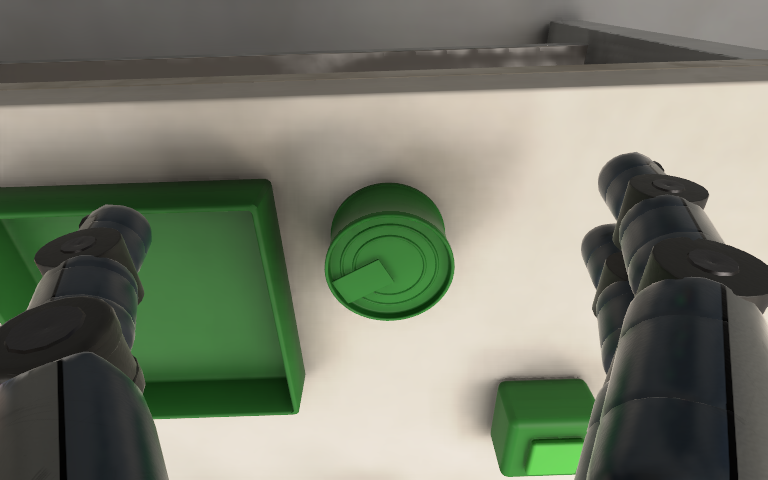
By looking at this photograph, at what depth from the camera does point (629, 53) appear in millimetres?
576

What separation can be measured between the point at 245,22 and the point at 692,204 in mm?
913

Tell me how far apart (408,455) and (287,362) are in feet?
0.48

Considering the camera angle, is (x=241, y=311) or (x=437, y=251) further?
(x=241, y=311)

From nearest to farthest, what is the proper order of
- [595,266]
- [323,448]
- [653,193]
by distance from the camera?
[653,193] < [595,266] < [323,448]

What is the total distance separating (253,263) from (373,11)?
76.4 centimetres

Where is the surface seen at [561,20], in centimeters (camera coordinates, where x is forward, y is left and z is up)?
(83.6, -35.2, 43.6)

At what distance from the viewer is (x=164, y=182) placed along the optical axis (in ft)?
0.62

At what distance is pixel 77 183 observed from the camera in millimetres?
190

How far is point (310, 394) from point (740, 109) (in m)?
0.27

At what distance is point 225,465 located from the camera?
0.998 feet

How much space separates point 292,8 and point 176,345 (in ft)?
2.53

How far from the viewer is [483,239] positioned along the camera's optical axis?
21.0cm

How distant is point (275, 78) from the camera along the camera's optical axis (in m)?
0.21

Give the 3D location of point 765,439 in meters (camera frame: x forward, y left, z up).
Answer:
(0.044, -0.040, -0.021)

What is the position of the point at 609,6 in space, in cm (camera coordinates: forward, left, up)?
(82.4, -44.2, 45.7)

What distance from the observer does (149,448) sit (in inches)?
2.44

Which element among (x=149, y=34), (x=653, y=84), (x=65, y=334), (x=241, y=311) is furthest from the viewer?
(x=149, y=34)

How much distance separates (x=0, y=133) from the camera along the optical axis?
17.8 centimetres

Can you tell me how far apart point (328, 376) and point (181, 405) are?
0.274ft

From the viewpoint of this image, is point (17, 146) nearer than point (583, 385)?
Yes

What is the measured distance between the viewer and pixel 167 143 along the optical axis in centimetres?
18.2

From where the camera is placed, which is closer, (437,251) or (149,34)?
(437,251)
